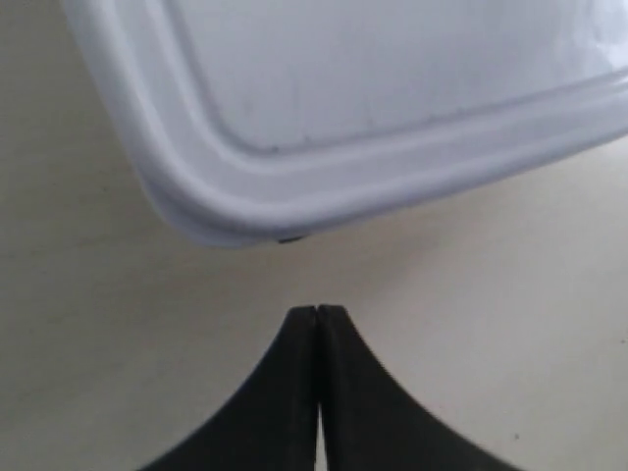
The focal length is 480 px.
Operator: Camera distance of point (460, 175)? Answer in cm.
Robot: 9.9
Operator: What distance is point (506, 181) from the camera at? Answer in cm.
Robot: 19.1
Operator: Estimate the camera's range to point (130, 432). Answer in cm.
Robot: 14.5
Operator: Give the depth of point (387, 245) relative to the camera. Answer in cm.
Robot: 17.3
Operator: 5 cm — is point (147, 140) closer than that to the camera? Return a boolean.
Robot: False
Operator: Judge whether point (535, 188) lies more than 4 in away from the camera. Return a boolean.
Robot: True
